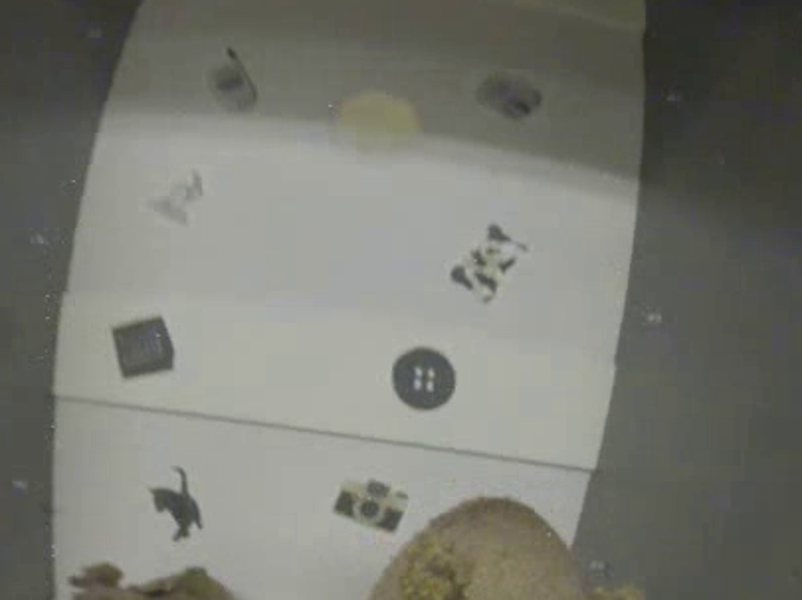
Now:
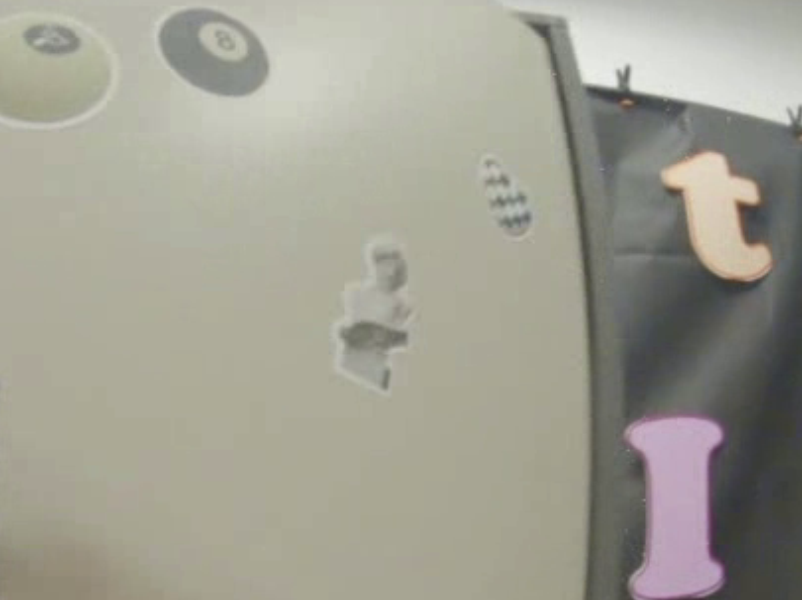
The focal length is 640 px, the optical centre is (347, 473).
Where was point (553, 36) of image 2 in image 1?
out of view
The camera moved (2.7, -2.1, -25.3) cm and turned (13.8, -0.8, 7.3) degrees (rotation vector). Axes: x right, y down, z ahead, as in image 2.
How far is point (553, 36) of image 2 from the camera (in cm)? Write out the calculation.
Same point in image 1: out of view, so can't triangulate
Depth ≈ 35.2 cm
